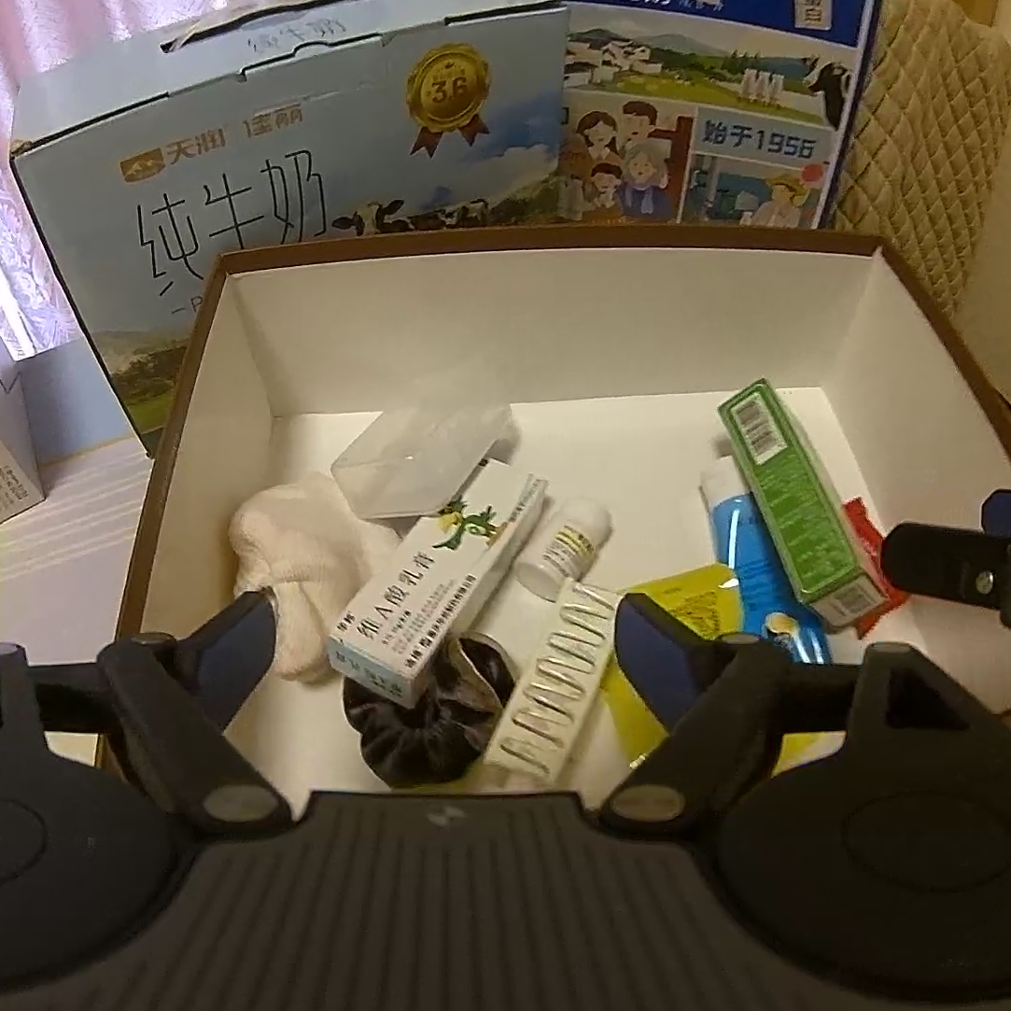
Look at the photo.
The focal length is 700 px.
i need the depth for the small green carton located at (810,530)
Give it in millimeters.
270 mm

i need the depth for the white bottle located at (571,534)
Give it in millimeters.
328 mm

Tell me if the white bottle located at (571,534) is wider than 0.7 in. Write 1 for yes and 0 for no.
1

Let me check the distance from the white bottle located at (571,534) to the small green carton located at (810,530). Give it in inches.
4.5 in

